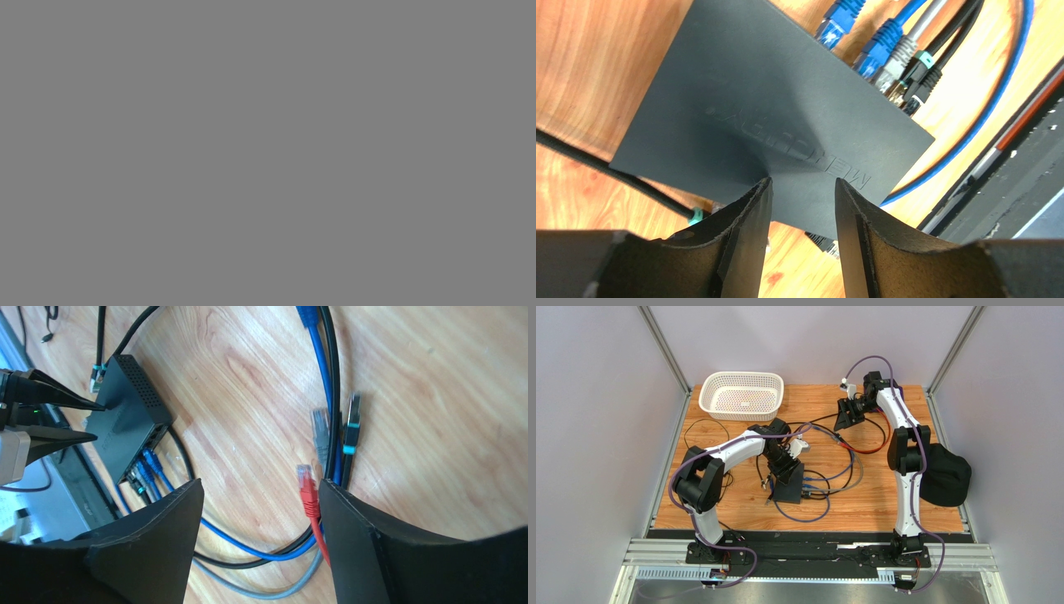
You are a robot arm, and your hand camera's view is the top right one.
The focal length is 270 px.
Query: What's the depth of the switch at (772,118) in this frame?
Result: The depth is 13.4 cm.
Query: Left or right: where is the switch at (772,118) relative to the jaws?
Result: Left, that's it.
